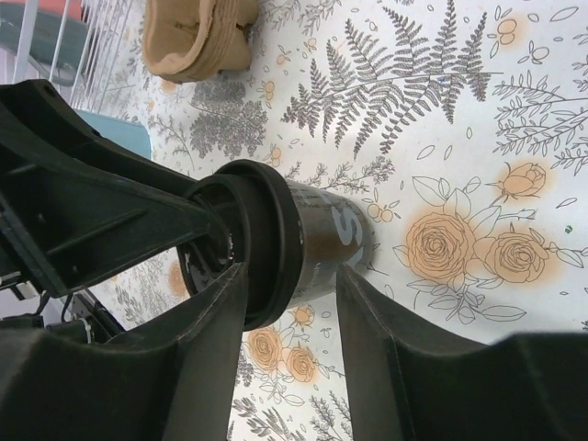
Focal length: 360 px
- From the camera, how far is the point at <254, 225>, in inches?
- Somewhere near 6.2 inches.
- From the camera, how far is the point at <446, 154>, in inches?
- Somewhere near 8.4 inches.
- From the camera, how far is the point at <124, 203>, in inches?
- Somewhere near 7.1 inches.
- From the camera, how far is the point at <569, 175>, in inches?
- Somewhere near 6.8 inches.
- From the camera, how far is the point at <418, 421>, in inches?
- Somewhere near 2.2 inches.
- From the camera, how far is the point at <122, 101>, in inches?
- Somewhere near 20.3 inches.
